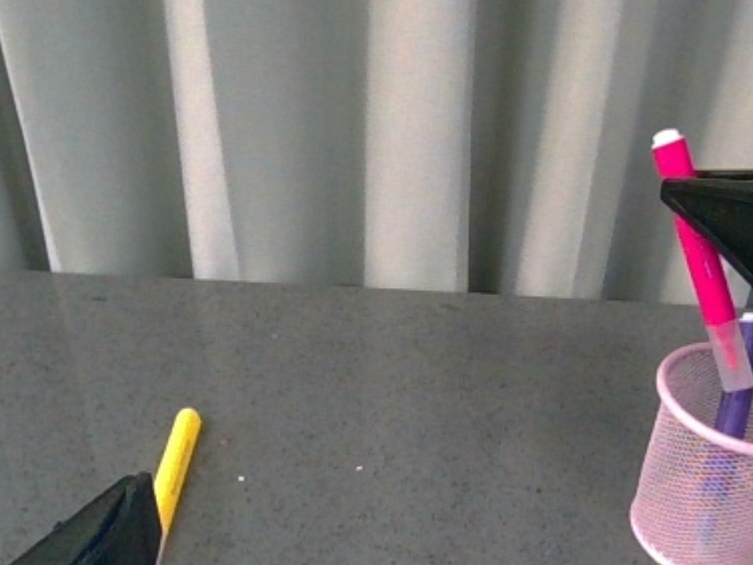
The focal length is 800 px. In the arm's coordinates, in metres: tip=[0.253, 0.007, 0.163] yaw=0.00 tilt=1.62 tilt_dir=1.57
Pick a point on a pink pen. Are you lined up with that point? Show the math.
Pink pen: pixel (671, 155)
Going straight down, the gripper lands: below the picture
Offset right in the picture ≈ 0.105 m
Offset up in the picture ≈ 0.245 m
Picture right, in the arm's axes = (cos(yaw), sin(yaw)) = (cos(0.00), sin(0.00)) = (1.000, 0.000)
Picture up, in the arm's axes = (-sin(yaw), cos(yaw)) = (0.000, 1.000)
Move = offset right × picture right + offset up × picture up = 0.105 × (1.000, 0.000) + 0.245 × (0.000, 1.000) = (0.105, 0.245) m
New position = tip + move = (0.253, 0.007) + (0.105, 0.245) = (0.358, 0.252) m
Length of the move = √(0.105² + 0.245²) = 0.267 m
Lined up (within 0.02 m)? 0.267 ≥ 0.02, so no
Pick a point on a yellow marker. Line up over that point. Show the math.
Yellow marker: pixel (187, 425)
Going straight down, the gripper lands: below the picture
Offset right in the picture ≈ -0.130 m
Offset up in the picture ≈ 0.325 m
Picture right, in the arm's axes = (cos(yaw), sin(yaw)) = (cos(0.00), sin(0.00)) = (1.000, 0.000)
Picture up, in the arm's axes = (-sin(yaw), cos(yaw)) = (0.000, 1.000)
Move = offset right × picture right + offset up × picture up = -0.130 × (1.000, 0.000) + 0.325 × (0.000, 1.000) = (-0.130, 0.325) m
New position = tip + move = (0.253, 0.007) + (-0.130, 0.325) = (0.123, 0.332) m
Length of the move = √((-0.130)² + 0.325²) = 0.350 m
Lined up before the move (within 0.02 m)? 0.350 ≥ 0.02, so no
